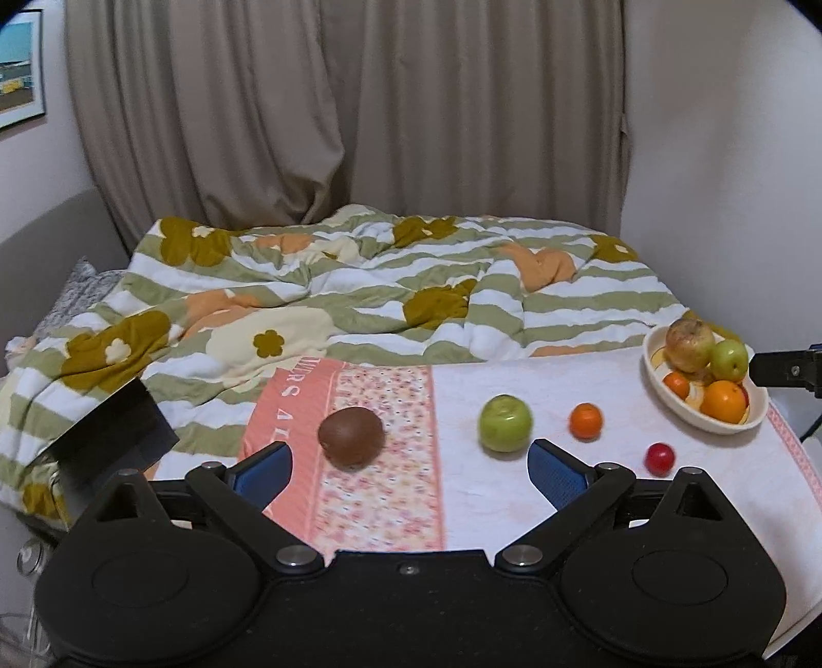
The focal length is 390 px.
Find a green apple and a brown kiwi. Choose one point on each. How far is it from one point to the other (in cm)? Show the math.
Green apple: at (504, 422), depth ~ 32.8 cm
Brown kiwi: at (351, 437), depth ~ 33.5 cm
Gap across the image ~ 13.6 cm
Depth gap = 33.5 - 32.8 = 0.7 cm
Total distance = sqrt(gap across the image**2 + depth gap**2) = sqrt(13.6**2 + 0.7**2) = 13.6 cm
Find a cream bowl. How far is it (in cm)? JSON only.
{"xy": [668, 397], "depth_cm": 34.8}
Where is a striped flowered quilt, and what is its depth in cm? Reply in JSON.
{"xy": [360, 288], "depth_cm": 92.5}
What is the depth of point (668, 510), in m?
0.068
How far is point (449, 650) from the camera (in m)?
0.041
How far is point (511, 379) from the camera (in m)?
0.428
